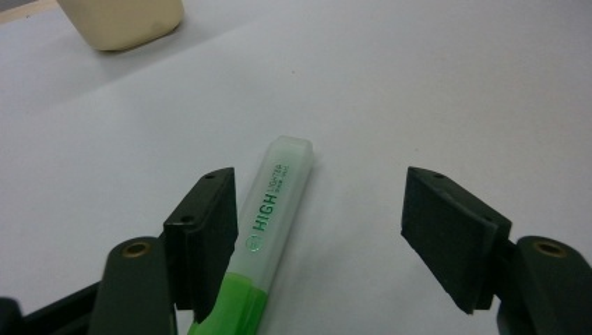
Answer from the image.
Query: Okay, how far behind the spot at (321, 304) does the spot at (180, 116) sit? Give it in centimeters. A rough figure will do. Return JSON.
Result: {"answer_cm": 7}
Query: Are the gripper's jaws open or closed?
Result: The jaws are open, with a gap between them.
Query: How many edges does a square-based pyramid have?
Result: A square-based pyramid has eight edges.
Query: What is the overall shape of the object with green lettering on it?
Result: Long and thin, like a stick
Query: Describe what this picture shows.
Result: A highlighter with a green end lies on a white surface between two black gripper fingers, with part of a cream-coloured container at the top left.
Query: Tell me the distance between the camera and the spot seen at (268, 222). Give it in centimeters. A rough figure will do. Return JSON.
Result: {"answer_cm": 14}
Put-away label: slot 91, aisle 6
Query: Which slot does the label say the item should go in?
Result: The item should go in slot 91.
